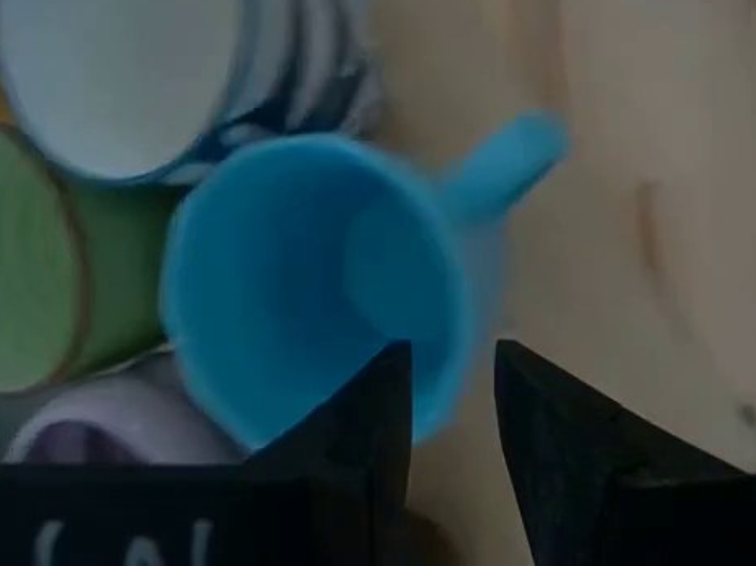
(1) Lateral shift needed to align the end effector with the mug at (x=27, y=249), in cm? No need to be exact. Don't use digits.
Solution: Left: twelve centimetres
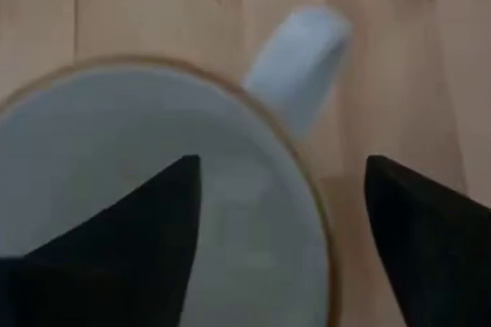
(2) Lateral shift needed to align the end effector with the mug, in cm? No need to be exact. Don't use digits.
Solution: Left: five centimetres
